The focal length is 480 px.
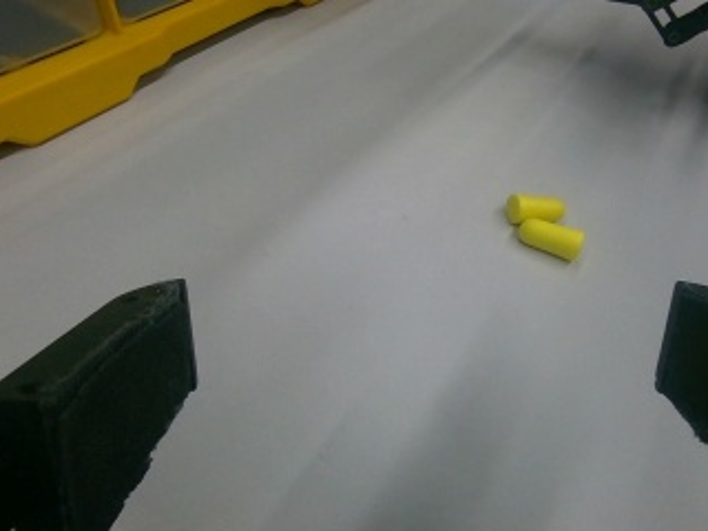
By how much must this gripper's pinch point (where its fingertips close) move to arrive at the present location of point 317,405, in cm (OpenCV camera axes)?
(-2.8, 3.6, 3.7)

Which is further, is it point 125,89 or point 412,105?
point 412,105

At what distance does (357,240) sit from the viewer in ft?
0.634

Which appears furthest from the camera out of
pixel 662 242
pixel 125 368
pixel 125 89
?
pixel 125 89

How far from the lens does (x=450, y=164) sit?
22.7 centimetres

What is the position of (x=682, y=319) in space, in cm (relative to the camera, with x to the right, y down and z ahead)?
(5.7, 0.9, 7.9)

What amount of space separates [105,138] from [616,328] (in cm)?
22.9

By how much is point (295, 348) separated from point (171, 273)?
55mm

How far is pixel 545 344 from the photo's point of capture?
0.169 meters

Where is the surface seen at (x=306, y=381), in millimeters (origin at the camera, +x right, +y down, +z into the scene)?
(-15, 37, 155)

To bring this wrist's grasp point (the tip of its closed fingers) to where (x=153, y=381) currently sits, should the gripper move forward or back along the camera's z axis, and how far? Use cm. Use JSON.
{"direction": "back", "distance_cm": 3.7}

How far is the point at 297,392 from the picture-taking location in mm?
152

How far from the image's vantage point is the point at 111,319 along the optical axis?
7.3 cm

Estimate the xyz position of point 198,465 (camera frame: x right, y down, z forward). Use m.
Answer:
(-0.043, 0.056, 0.137)

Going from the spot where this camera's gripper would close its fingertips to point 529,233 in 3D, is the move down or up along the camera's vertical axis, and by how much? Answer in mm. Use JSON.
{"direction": "up", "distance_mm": 21}

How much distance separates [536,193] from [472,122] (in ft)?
0.187

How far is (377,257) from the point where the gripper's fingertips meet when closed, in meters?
0.076

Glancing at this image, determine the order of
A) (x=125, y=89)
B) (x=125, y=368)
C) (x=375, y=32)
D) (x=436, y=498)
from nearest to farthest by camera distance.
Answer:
(x=125, y=368) → (x=436, y=498) → (x=125, y=89) → (x=375, y=32)

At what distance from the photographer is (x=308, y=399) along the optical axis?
15.1 cm

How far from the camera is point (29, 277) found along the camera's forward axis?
17.2 centimetres

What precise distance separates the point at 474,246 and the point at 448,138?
0.235 ft

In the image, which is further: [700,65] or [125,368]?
[700,65]

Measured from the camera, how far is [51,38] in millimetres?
211

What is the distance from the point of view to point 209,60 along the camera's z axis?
266mm

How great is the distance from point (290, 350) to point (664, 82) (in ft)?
0.973

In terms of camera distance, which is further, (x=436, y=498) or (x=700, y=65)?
(x=700, y=65)

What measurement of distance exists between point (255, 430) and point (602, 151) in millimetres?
218
